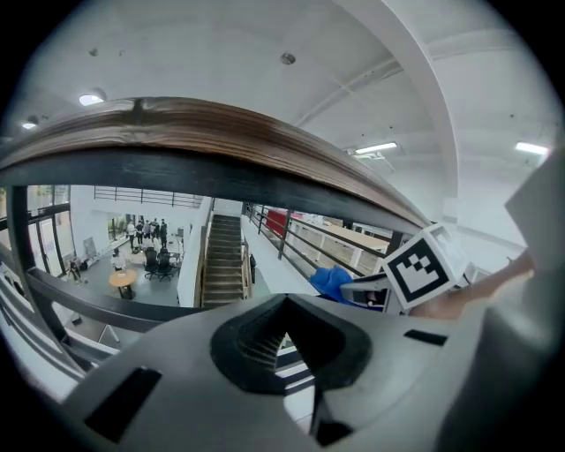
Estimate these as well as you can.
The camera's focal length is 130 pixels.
Depth to the blue cloth @ <332, 283>, please. Report lengths in m. Digits only.
Answer: 0.25
Depth of the handrail @ <220, 131> from the viewer? Report lengths in m. Digits only.
Answer: 0.15
Let me know the depth of pixel <296, 109>. Report lengths in m. Digits only.
Answer: 2.97
how far away is pixel <205, 122> from the camera in this shot
Report lengths in m. Digits only.
Answer: 0.15
Say the depth of pixel <391, 151>. Report lengths in m. Digits only.
Answer: 3.10
Between pixel <205, 122> and pixel <391, 151>, what's the distance? Report lengths in m. Digits only.
Answer: 5.00
What is the true 3D distance from pixel <306, 103> to the handrail @ <220, 131>? Report lengths in m. Digits only.
Answer: 3.94
